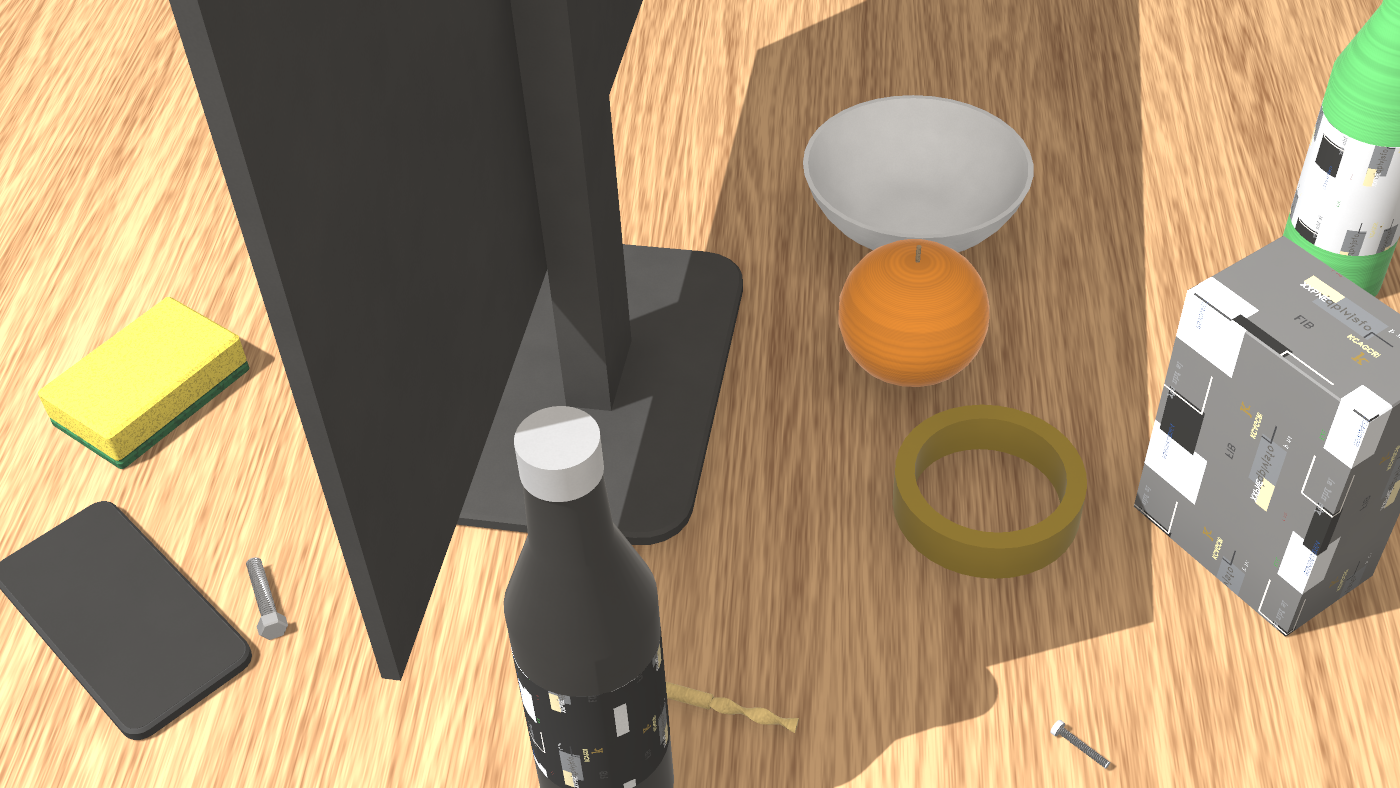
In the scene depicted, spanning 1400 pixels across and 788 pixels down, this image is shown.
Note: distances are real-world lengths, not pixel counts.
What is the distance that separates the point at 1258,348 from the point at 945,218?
0.314 m

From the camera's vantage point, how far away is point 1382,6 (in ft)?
2.671

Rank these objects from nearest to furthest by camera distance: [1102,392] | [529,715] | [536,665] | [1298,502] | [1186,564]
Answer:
1. [536,665]
2. [529,715]
3. [1298,502]
4. [1186,564]
5. [1102,392]

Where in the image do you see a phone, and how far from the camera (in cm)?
[122, 619], 78.8 cm

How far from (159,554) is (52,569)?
5.3cm

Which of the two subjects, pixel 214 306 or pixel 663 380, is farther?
pixel 214 306

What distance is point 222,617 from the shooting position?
788 mm

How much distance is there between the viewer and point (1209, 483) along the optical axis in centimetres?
76.4

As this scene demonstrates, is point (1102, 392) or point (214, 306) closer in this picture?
point (1102, 392)

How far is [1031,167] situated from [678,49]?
293 mm

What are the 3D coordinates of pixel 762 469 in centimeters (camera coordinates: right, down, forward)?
(3.3, 4.0, 85.2)

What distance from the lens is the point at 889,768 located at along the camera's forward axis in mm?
726

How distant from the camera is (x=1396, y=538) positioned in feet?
2.643

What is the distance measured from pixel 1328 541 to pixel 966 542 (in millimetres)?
164

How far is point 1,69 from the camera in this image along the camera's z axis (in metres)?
1.134

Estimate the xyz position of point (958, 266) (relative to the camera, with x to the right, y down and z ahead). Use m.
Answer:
(0.137, -0.067, 0.852)

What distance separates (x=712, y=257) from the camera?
955 mm

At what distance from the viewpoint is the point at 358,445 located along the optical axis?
56.7 cm
